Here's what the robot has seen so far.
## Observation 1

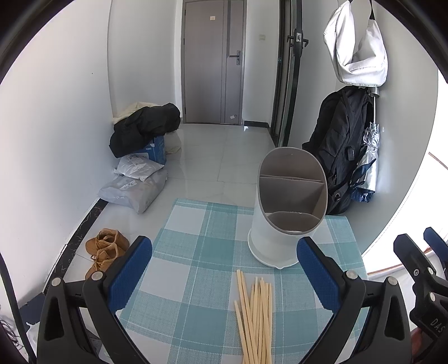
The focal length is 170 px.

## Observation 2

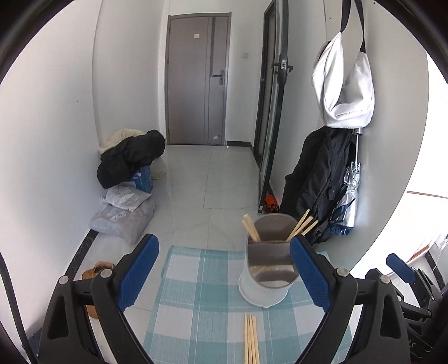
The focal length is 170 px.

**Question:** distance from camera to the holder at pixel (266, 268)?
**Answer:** 29.0 centimeters.

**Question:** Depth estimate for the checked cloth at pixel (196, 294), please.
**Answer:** 33.0 centimeters.

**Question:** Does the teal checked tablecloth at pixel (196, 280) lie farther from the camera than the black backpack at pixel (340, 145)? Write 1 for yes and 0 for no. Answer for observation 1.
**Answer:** 0

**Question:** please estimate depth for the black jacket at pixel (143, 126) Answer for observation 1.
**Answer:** 92.1 centimeters.

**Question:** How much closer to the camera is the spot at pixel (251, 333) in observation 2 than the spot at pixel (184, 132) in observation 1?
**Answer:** 183.2 centimeters.

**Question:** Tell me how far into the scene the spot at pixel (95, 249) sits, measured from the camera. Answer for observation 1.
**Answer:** 63.7 centimeters.

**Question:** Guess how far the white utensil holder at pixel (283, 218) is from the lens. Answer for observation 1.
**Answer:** 23.0 centimeters.

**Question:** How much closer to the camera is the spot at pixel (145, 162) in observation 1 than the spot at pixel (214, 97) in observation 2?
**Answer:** 101.6 centimeters.

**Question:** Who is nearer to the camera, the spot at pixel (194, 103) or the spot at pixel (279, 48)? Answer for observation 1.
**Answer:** The spot at pixel (279, 48).

